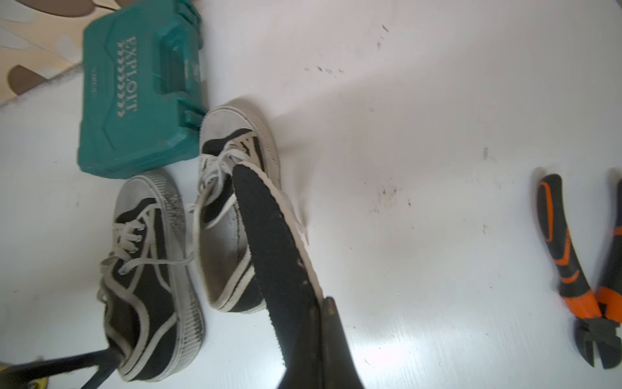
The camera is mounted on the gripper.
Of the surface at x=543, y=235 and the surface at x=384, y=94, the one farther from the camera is the surface at x=384, y=94.
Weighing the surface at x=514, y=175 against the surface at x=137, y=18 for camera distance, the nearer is the surface at x=514, y=175.
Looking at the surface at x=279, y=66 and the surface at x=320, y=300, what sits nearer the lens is the surface at x=320, y=300.
